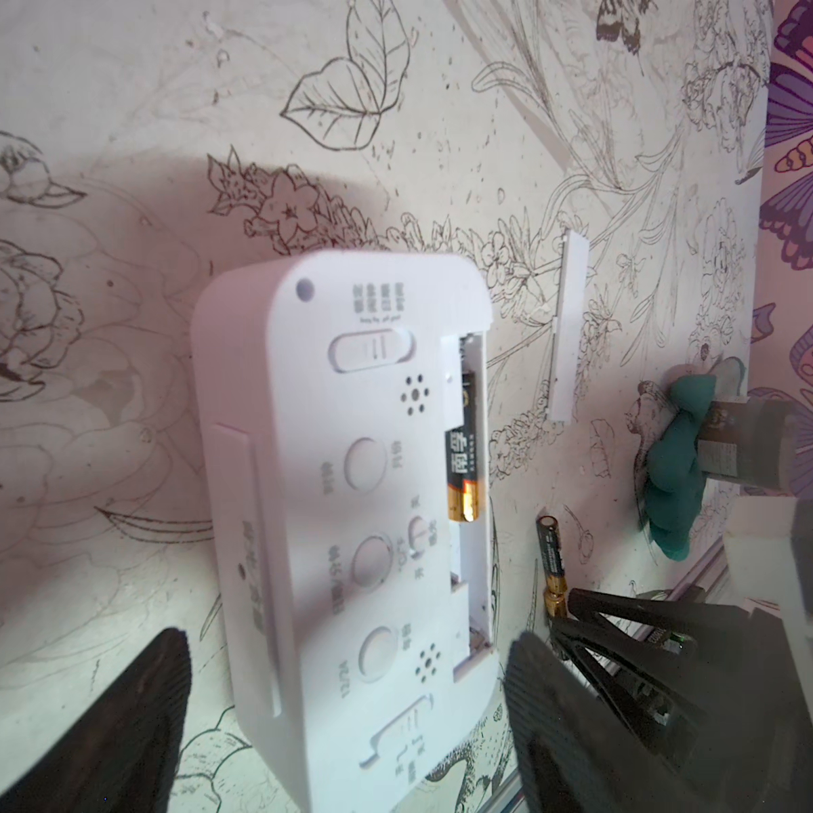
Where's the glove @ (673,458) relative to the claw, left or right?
right
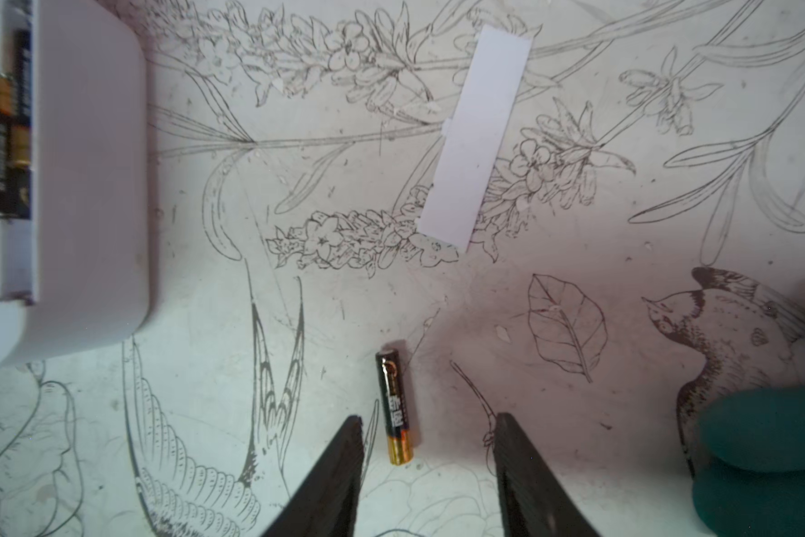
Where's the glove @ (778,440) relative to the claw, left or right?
right
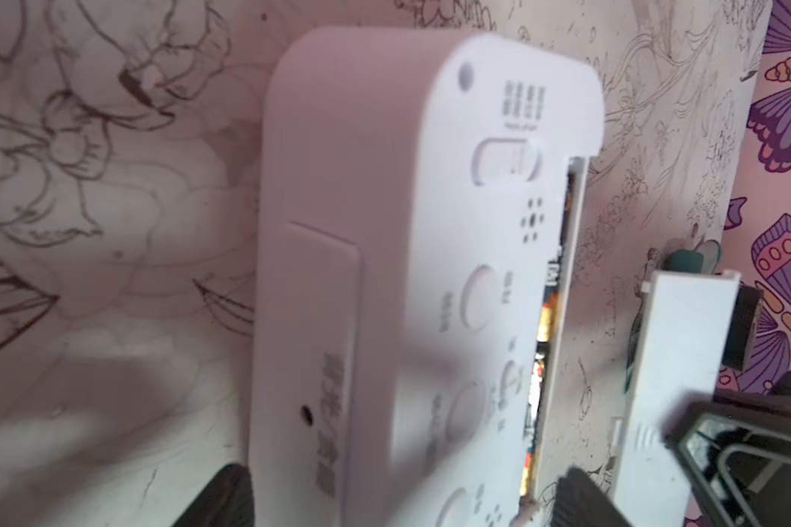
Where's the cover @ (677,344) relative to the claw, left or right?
right
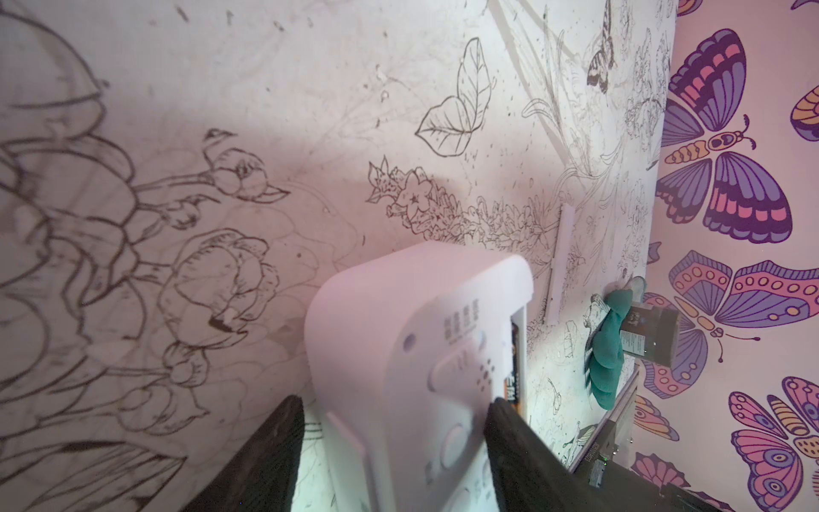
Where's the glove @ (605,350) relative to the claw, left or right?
right
